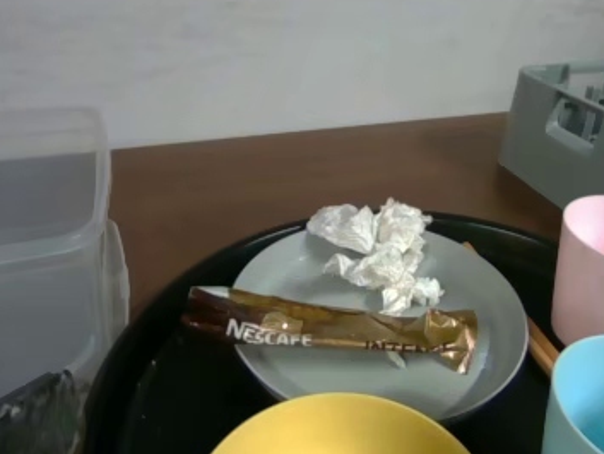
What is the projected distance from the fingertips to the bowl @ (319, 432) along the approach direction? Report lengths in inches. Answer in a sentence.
The approach-axis offset between the TCP and the bowl @ (319, 432) is 4.4 inches.
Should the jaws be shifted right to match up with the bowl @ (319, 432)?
no
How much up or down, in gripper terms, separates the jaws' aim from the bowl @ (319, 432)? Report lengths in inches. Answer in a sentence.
The up/down offset of the bowl @ (319, 432) from the tool axis, in the tool frame, is 5.4 inches down.
